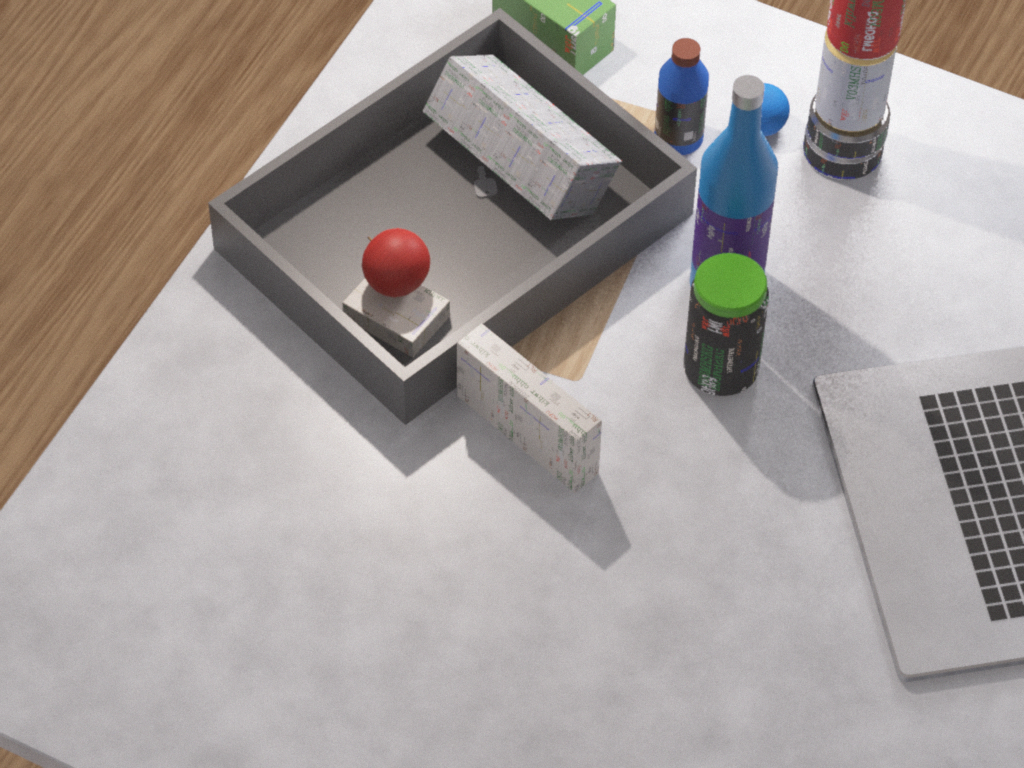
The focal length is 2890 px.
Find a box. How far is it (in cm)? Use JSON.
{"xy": [521, 136], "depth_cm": 296.0}
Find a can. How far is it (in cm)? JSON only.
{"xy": [852, 89], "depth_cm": 293.2}
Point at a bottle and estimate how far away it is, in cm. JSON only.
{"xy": [682, 97], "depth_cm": 298.5}
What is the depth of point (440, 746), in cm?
264.4
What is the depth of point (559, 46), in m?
3.10
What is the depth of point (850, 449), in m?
2.83
